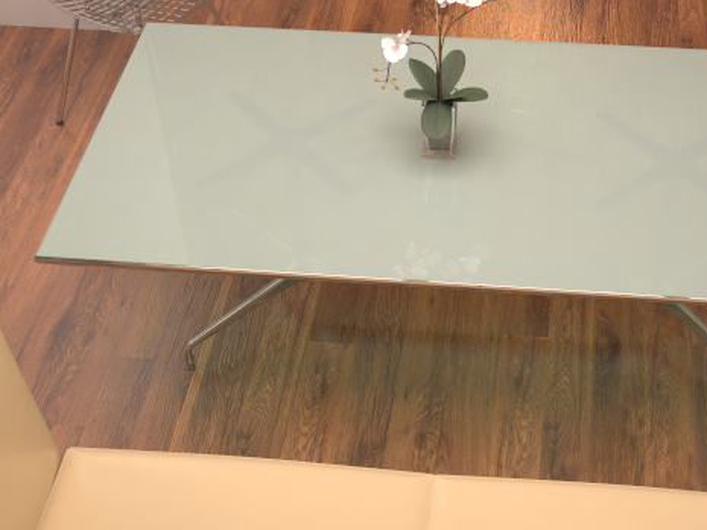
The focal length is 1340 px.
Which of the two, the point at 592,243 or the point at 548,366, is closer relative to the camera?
the point at 592,243

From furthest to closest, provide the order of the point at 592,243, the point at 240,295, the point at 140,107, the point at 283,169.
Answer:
the point at 240,295 > the point at 140,107 > the point at 283,169 > the point at 592,243

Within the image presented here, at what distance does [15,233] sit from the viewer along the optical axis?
12.9ft

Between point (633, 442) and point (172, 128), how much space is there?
1360 mm

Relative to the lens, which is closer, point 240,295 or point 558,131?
point 558,131

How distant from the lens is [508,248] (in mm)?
2933

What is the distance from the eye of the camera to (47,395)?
346 cm

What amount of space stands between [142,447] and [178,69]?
3.18 ft

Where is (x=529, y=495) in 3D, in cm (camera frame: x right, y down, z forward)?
(35, 45, 261)

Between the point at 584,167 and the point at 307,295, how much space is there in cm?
92

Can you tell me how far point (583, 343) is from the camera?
3474 millimetres

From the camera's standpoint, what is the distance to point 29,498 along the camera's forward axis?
2.64 m

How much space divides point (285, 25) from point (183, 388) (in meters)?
1.67

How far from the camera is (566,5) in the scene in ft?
15.3

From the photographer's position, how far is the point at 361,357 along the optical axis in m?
3.49

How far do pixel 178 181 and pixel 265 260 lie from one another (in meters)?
0.36

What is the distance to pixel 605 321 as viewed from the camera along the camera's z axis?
3.53 meters

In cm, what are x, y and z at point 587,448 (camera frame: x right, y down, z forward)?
(57, 45, 322)

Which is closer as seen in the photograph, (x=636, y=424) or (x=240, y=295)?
(x=636, y=424)

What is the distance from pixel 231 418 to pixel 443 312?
2.10 ft

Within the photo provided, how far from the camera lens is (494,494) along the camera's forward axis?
2.63 metres

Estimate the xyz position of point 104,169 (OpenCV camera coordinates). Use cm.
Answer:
(-58, -23, 322)

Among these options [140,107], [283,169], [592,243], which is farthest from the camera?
[140,107]
